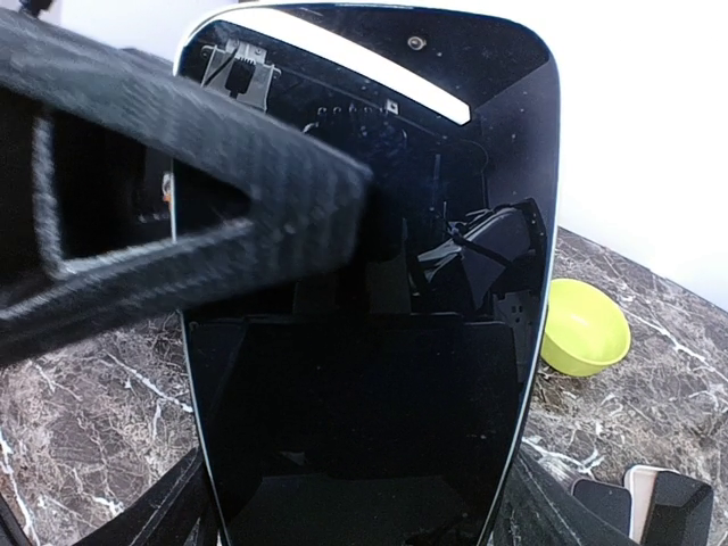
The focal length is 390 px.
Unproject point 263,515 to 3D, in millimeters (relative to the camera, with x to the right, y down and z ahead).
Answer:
(-21, 56, 76)

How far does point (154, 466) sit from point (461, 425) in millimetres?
293

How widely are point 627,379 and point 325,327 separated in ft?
1.41

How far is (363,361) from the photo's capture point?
6.9 centimetres

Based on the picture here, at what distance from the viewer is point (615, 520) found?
0.22 meters

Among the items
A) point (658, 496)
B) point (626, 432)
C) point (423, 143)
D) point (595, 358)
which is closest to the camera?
point (423, 143)

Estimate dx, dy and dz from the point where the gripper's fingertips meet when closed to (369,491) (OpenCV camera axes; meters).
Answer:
(0.003, -0.005, -0.018)

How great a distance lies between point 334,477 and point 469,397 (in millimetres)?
32

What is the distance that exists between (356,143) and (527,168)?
0.097 ft

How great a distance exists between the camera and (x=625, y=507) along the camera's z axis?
228 mm

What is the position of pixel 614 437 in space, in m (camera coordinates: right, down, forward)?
(0.254, 0.159, 0.297)

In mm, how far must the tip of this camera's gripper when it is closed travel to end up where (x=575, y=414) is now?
320

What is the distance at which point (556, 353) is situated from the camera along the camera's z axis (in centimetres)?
32.8

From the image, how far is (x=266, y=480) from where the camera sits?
0.07 metres

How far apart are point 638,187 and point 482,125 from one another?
1.910 feet

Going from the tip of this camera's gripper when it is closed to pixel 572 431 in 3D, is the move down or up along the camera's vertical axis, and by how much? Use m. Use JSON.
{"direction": "down", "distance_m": 0.095}

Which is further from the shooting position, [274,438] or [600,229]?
[600,229]

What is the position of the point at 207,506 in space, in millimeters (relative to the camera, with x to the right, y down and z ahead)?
(-32, 51, 71)

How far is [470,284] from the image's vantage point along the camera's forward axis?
0.07m

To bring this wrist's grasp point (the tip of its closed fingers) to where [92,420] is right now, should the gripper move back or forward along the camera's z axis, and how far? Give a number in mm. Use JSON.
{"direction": "forward", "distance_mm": 188}

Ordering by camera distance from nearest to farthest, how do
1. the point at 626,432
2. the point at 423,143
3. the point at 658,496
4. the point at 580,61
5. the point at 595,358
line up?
the point at 423,143 < the point at 658,496 < the point at 626,432 < the point at 595,358 < the point at 580,61

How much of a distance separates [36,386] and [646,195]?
2.672ft

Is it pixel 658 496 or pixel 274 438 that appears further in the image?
pixel 658 496

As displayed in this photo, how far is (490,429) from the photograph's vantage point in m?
0.07

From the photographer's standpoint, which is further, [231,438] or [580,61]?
[580,61]

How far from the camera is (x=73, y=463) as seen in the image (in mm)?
248

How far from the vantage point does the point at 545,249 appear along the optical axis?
6.3 cm
